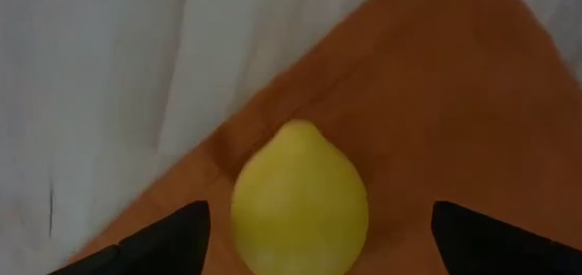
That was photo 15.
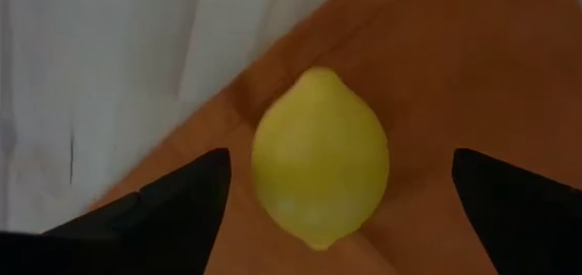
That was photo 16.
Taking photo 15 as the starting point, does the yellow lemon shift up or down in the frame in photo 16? Up
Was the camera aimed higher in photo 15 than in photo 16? Yes
